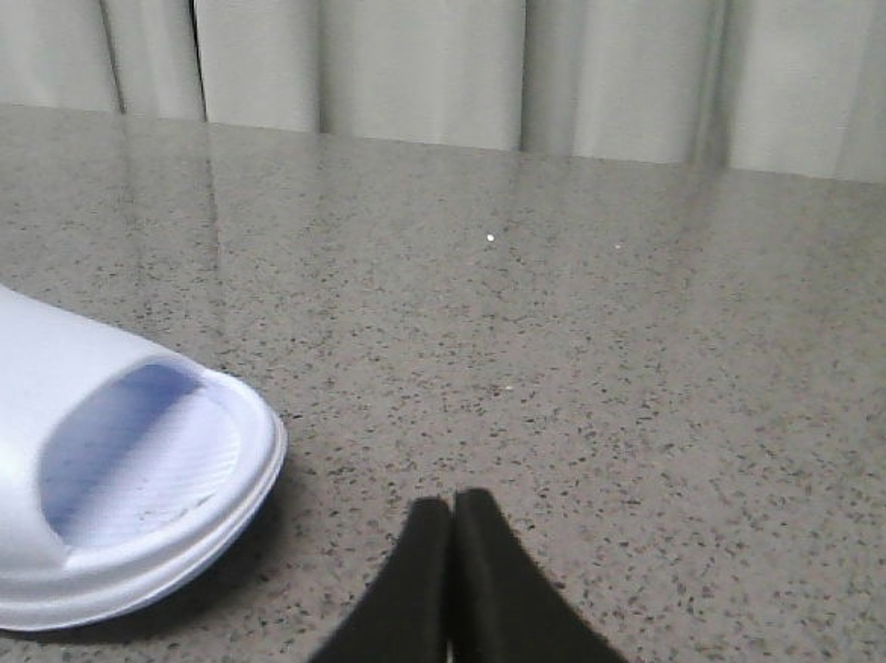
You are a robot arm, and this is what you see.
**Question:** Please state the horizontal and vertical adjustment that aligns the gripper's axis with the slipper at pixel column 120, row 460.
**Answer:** 9.1 cm left, 3.0 cm down.

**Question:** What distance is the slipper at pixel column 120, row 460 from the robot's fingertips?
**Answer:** 12.6 cm.

